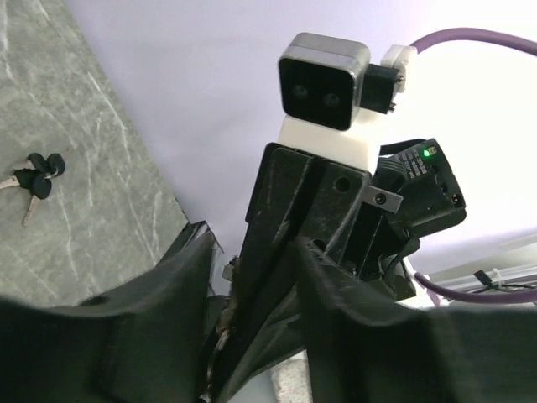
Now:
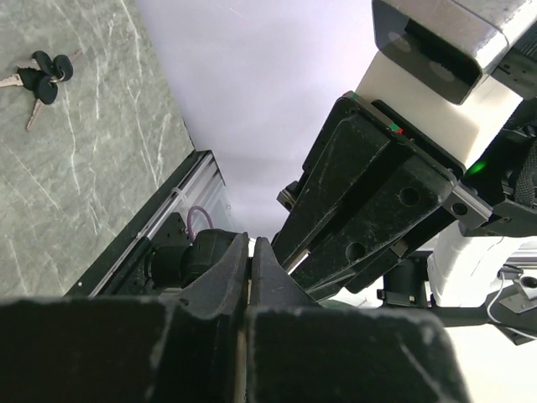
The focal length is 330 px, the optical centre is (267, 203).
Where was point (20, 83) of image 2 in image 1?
[17, 183]
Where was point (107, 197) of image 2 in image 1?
[106, 280]
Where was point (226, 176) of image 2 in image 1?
[223, 244]
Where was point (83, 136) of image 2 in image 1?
[78, 224]
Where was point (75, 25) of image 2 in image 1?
[66, 127]
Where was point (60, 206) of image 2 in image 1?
[59, 294]
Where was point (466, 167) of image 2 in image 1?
moved
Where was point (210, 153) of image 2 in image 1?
[204, 223]
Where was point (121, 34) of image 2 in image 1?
[108, 128]
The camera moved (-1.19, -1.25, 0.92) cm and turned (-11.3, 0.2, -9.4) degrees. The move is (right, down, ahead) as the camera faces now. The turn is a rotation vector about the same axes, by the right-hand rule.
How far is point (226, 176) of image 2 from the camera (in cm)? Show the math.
Match in image 1: (223, 244)
Lens distortion: small
With the camera's turn undone = (223, 244) rotated by (11.3, -0.2, 9.4) degrees = (221, 171)
Shift in x = 221 - 226 = -5 px, too small to triangulate
Depth ~ 73.7 cm
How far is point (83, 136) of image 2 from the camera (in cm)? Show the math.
Match in image 1: (78, 224)
Lens distortion: small
With the camera's turn undone = (78, 224) rotated by (11.3, -0.2, 9.4) degrees = (78, 127)
Shift in y = 127 - 136 = -9 px, too small to triangulate
Depth ~ 40.3 cm
